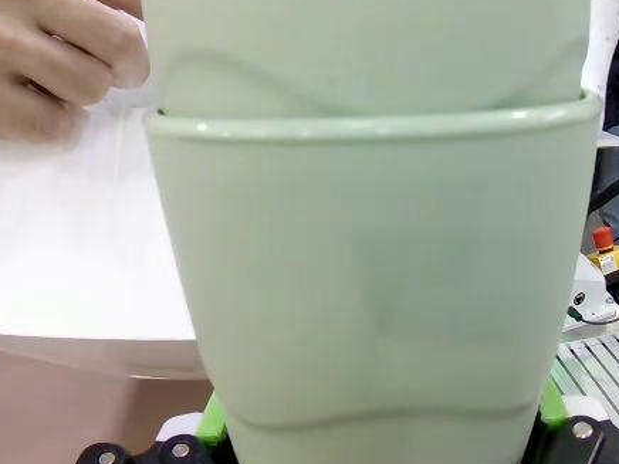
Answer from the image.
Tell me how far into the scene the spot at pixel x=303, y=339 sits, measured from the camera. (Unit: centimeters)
7.4

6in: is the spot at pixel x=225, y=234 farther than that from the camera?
no

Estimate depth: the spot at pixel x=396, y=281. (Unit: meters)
0.068

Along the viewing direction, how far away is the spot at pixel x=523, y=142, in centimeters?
5.9

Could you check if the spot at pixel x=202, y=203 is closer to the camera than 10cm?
yes

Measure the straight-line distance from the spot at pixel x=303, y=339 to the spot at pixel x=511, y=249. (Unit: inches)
1.3

